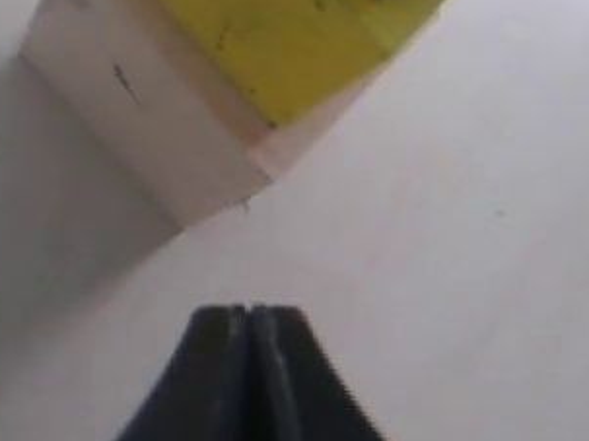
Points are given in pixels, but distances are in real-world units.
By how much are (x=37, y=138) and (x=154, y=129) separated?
0.051 meters

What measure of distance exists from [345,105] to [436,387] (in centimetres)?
13.2

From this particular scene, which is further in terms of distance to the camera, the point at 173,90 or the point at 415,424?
the point at 415,424

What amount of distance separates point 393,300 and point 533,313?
0.059m

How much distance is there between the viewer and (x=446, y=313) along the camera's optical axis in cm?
35.4

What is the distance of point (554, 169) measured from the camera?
1.268 ft

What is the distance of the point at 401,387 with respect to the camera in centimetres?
34.0

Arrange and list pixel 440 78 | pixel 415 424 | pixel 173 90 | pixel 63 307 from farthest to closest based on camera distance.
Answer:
pixel 440 78
pixel 415 424
pixel 63 307
pixel 173 90

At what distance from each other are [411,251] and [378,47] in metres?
0.166

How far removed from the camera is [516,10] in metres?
0.394

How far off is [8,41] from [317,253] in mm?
127

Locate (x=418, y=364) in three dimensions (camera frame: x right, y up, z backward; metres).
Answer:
(0.043, -0.050, -0.345)

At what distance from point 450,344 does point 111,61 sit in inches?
6.49

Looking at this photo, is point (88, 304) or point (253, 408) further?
point (88, 304)

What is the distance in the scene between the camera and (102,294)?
302mm

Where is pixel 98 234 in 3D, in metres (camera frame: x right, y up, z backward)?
(-0.063, -0.004, -0.305)

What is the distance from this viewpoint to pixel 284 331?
0.363 feet

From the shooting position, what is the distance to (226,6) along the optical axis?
21.9 cm

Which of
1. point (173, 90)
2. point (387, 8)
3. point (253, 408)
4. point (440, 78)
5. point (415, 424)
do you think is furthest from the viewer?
point (440, 78)

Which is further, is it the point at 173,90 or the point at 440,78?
the point at 440,78

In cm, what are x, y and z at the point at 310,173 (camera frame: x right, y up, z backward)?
(0.6, 1.7, -34.1)

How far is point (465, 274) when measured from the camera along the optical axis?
360mm

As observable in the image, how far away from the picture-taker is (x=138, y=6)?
0.238m
